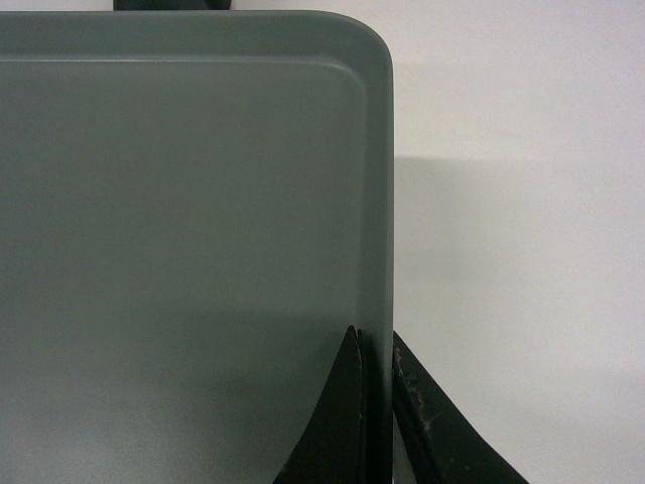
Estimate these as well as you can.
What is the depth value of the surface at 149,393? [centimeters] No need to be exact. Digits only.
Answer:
10
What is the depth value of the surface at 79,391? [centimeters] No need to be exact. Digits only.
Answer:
10
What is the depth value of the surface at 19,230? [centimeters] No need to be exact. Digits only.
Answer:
12
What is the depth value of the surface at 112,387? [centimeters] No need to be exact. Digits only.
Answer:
10
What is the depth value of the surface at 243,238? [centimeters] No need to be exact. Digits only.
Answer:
12
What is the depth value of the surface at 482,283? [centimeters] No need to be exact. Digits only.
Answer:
21
